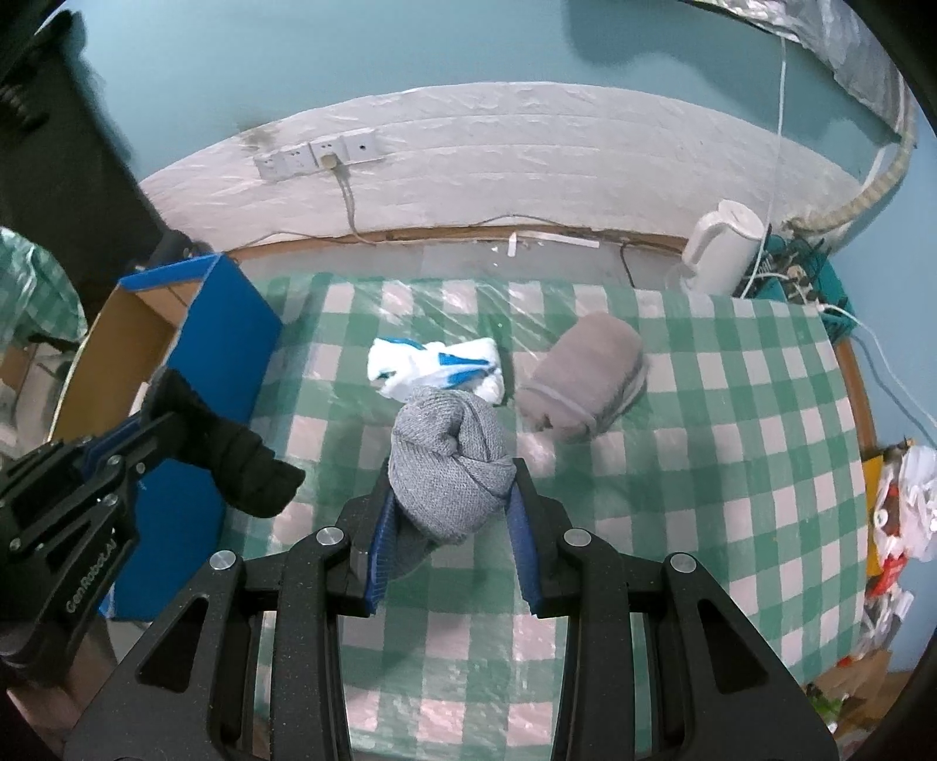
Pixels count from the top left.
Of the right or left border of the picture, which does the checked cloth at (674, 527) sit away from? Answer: left
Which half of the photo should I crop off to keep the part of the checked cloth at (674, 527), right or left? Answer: left
